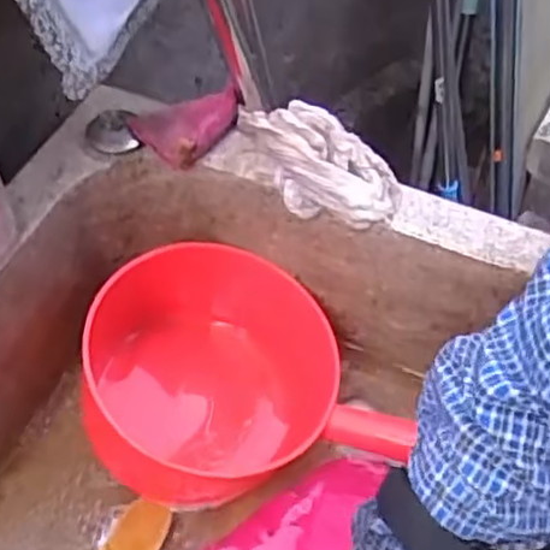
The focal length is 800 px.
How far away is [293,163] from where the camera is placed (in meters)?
0.600

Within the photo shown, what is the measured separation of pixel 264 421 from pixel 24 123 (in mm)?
386

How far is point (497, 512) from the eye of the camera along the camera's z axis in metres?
0.388

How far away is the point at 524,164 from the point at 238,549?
1094mm

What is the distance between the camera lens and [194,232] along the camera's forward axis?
2.361 ft

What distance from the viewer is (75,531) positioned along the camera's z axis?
2.110ft

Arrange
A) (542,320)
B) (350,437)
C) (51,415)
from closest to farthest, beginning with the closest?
(542,320)
(350,437)
(51,415)

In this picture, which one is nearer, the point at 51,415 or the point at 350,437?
the point at 350,437

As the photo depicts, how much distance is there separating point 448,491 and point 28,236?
0.357m

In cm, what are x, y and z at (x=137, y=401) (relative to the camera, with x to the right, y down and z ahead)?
(-15.3, 14.2, 92.4)

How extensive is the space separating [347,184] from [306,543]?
0.284m

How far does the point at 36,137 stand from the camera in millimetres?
694

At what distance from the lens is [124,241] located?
714mm

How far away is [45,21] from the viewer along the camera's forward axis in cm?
48.4

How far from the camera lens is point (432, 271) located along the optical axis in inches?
24.17

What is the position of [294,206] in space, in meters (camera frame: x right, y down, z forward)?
(0.016, -0.053, 0.615)

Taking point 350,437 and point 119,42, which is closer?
point 119,42

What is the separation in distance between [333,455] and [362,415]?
0.213ft

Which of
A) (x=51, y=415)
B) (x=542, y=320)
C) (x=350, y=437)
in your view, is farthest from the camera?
(x=51, y=415)

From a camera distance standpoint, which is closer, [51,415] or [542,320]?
[542,320]

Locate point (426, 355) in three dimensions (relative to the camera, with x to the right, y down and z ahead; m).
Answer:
(0.137, 0.072, 0.712)

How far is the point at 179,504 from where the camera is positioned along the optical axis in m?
0.656

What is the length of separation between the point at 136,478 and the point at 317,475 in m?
0.147
